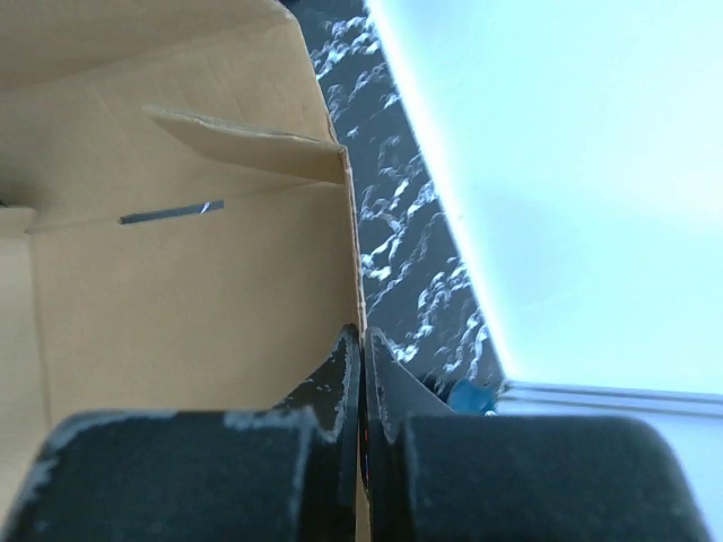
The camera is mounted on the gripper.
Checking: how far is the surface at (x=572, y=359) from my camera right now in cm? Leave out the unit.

73.6

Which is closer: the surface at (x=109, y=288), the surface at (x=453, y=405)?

surface at (x=109, y=288)

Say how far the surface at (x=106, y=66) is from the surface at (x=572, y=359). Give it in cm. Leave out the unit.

75.4

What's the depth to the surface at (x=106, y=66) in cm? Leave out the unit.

16.6

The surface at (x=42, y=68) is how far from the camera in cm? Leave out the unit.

16.5

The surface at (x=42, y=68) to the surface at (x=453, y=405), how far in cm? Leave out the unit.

52.0

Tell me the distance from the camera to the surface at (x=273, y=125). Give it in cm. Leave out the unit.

16.6

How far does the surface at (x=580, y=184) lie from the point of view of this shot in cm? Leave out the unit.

55.8

